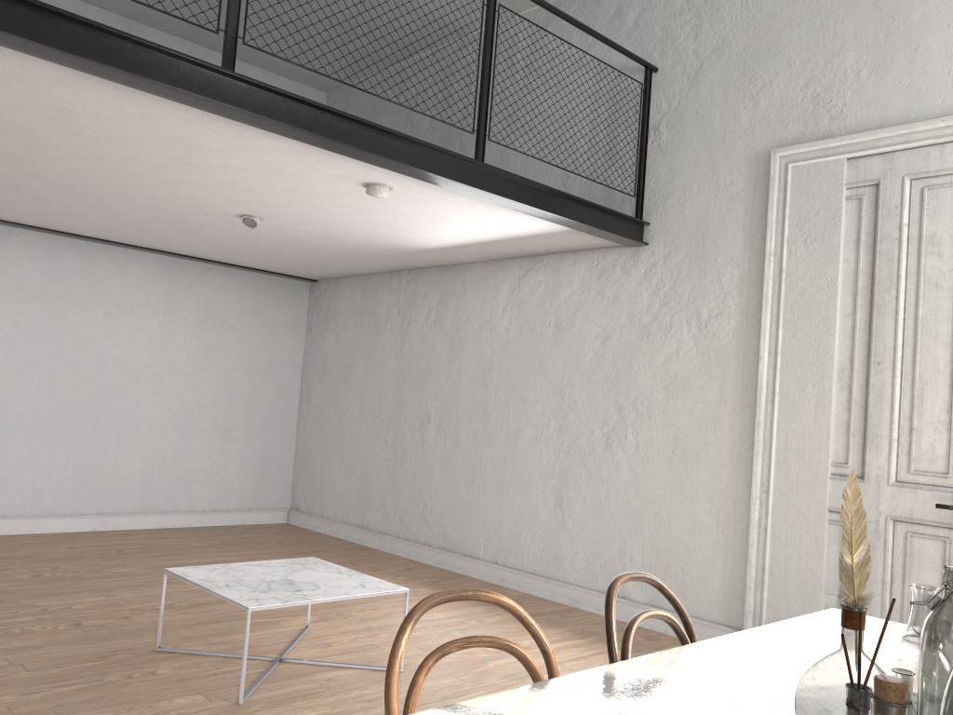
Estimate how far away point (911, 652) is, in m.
1.552
